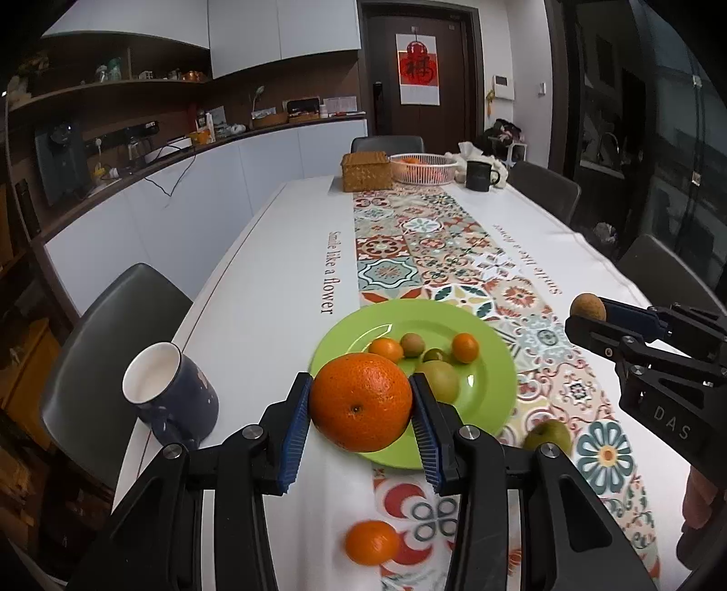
Is the large orange at (359, 403) more than 8 centimeters in width?
Answer: No.
Which is further off, the large orange at (359, 403) or the small orange at (372, 542)?
Answer: The small orange.
Depth estimate for the wicker box, please. (Unit: centimetres)
Answer: About 79.7 centimeters.
